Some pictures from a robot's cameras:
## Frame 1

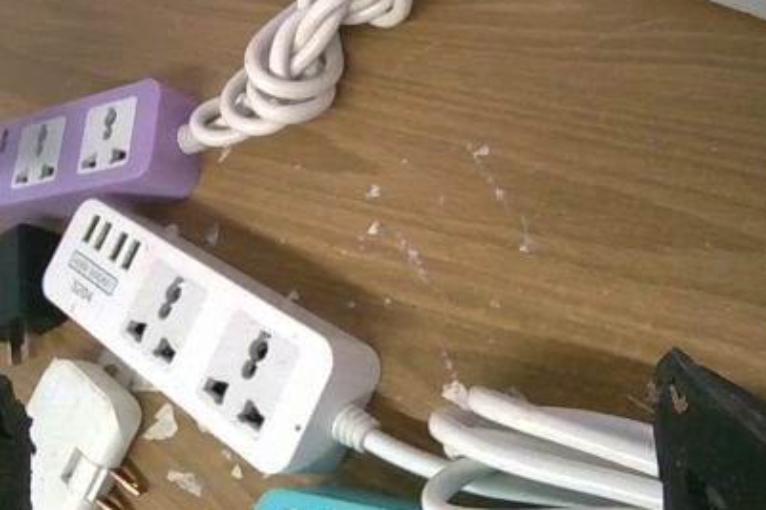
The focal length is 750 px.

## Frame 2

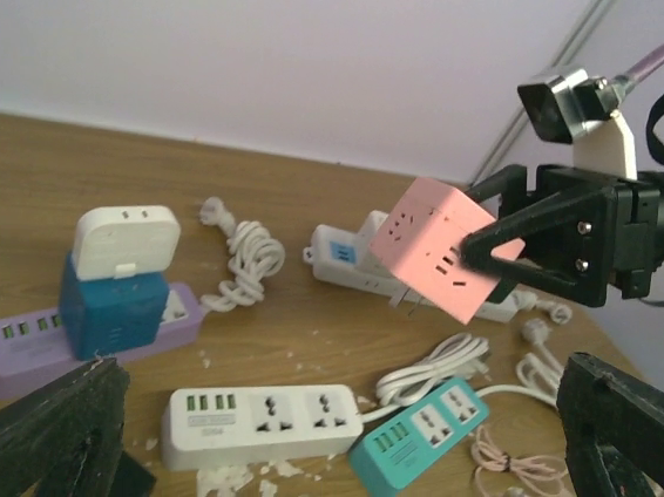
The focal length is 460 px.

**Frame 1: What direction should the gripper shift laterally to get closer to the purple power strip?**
left

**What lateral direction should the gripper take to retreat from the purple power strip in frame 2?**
right

